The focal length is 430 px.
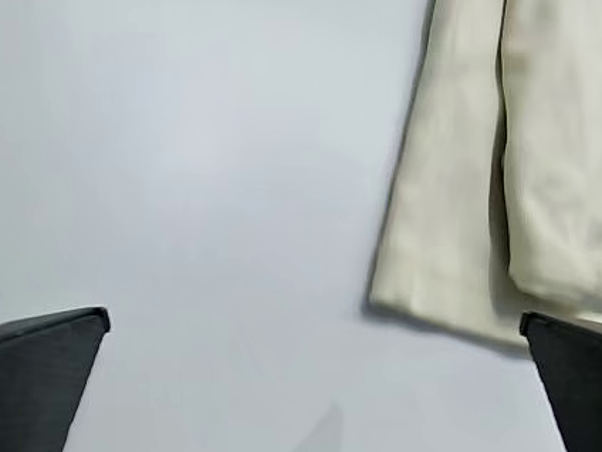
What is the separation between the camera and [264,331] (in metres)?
0.15

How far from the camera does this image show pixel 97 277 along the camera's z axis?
0.13 metres

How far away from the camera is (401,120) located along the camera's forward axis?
0.19 metres

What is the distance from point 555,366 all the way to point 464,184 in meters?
0.12

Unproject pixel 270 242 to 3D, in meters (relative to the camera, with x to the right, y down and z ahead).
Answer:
(-0.011, 0.006, 0.156)

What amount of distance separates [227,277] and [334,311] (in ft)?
0.14

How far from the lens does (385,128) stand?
18.7 cm

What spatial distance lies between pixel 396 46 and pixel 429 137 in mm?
43

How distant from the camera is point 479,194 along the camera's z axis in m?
0.19

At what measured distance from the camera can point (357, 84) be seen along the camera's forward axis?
7.37 inches

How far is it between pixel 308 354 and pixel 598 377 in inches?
3.87

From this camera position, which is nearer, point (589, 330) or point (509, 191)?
point (589, 330)

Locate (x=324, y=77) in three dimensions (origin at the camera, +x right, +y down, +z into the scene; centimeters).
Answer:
(1.0, -5.8, 18.2)

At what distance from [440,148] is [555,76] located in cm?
8.0

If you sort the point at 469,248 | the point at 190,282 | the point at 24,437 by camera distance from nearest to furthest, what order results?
the point at 24,437 < the point at 190,282 < the point at 469,248

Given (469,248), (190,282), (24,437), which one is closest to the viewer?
(24,437)

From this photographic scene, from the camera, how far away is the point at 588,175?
0.697ft

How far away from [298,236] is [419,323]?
62 millimetres

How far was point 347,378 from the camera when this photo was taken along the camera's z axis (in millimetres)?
155

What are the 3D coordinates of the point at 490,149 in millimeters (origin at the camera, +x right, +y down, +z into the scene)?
(86, -34, 199)

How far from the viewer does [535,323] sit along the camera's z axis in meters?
0.09

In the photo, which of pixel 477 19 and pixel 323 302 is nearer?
pixel 323 302
